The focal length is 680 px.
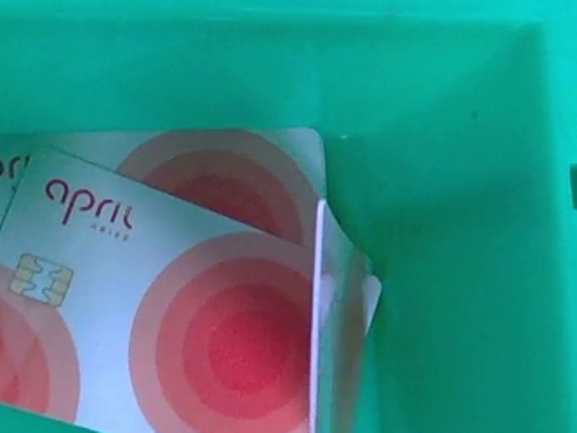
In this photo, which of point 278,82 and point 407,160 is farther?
point 407,160

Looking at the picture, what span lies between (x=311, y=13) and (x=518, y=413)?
7.3cm

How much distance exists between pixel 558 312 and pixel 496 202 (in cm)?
2.3

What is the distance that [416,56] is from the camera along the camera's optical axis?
0.114m

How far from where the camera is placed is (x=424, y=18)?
0.324 ft

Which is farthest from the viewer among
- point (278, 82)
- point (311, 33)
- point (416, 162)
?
point (416, 162)

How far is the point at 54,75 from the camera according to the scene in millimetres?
110

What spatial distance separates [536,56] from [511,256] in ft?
0.106

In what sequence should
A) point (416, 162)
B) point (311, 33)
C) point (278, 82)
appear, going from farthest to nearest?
point (416, 162) > point (278, 82) > point (311, 33)

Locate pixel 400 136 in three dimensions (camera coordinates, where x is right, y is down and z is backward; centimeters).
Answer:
(2.5, -1.8, -15.2)

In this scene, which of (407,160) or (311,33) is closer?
(311,33)

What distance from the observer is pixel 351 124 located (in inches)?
6.36

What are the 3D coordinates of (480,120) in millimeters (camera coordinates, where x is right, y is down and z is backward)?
(34, -17, -120)

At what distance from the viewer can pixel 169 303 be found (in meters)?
0.151

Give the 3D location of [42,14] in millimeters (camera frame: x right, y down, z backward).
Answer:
(-30, -25, -86)

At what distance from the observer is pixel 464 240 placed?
0.421 feet

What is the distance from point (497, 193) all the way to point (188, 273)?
7.1 cm

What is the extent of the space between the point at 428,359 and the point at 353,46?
72 millimetres

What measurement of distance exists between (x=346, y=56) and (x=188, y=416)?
86 millimetres

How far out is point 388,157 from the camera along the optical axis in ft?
0.522

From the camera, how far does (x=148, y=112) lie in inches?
5.48

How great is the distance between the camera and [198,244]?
154 mm

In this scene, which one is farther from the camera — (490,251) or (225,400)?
(225,400)
